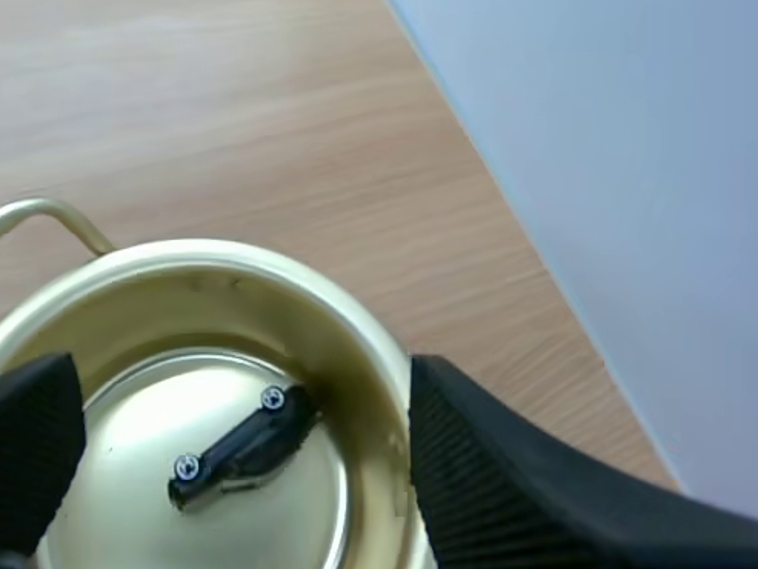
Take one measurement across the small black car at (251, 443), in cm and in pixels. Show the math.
Physical span ~ 6.6 cm
Opposite edges: (173, 505), (310, 398)
Apparent span = sqrt((310 - 173)**2 + (505 - 398)**2) = 174 px
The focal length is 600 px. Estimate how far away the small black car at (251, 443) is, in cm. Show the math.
Depth = focal length * physical span / apparent span = 600 * 6.6 / 174 = 22.8 cm
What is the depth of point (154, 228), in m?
0.303
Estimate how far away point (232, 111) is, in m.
0.347
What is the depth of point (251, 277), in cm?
22.6
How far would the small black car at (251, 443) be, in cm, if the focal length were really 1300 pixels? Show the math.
Depth = focal length * physical span / apparent span = 1300 * 6.6 / 174 = 49.3 cm
